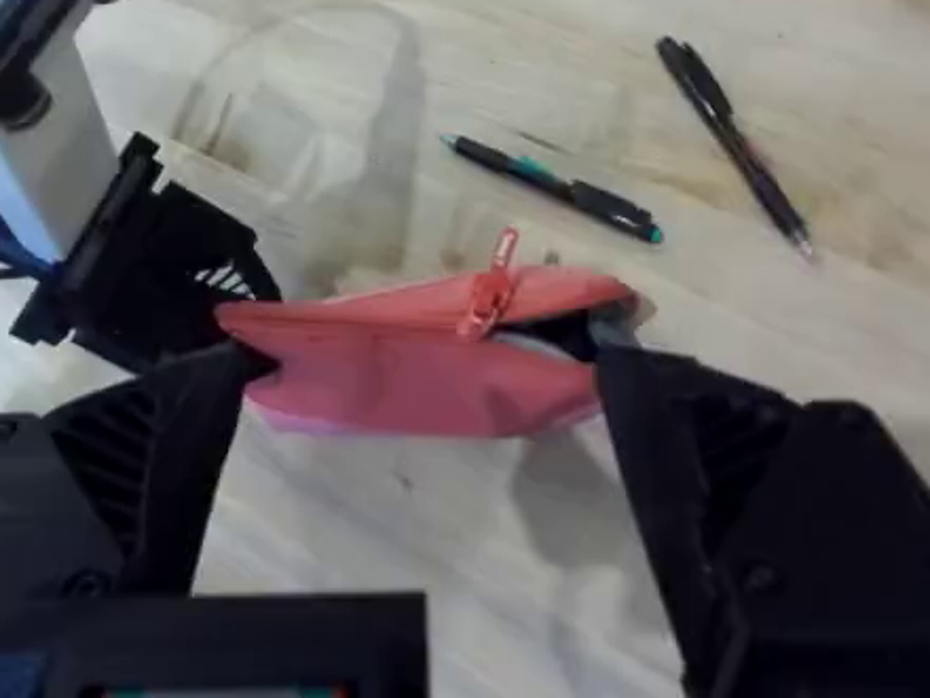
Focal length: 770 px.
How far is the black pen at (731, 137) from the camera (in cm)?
41.4
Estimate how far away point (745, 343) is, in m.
0.393
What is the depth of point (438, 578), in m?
0.433
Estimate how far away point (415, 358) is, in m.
0.369
